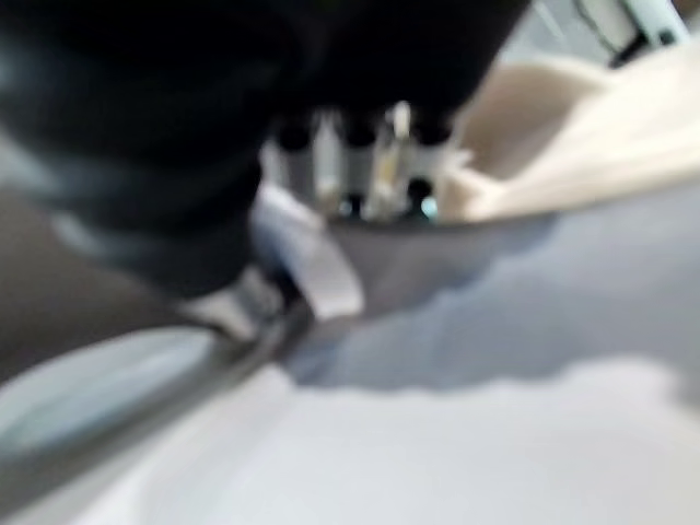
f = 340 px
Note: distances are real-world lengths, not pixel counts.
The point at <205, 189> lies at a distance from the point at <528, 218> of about five inches.
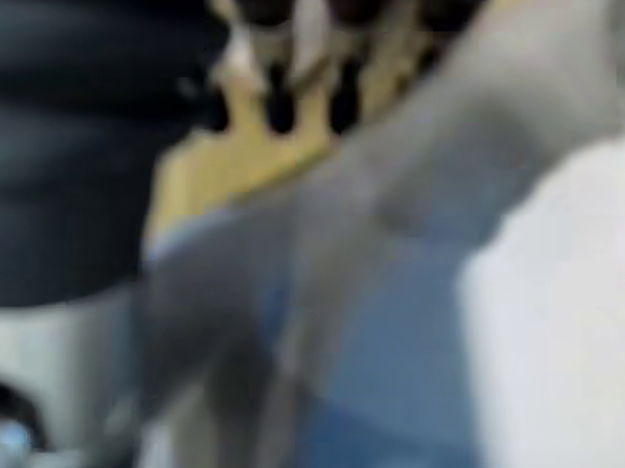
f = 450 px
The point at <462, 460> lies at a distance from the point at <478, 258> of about two inches.
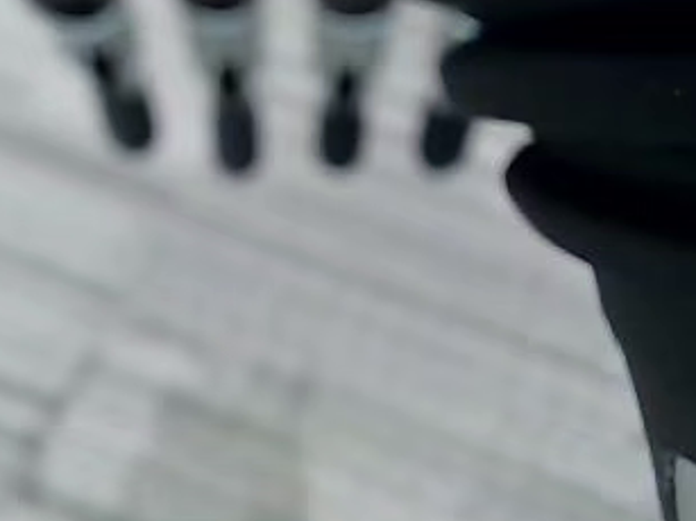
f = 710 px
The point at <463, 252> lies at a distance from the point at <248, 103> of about eleven inches.
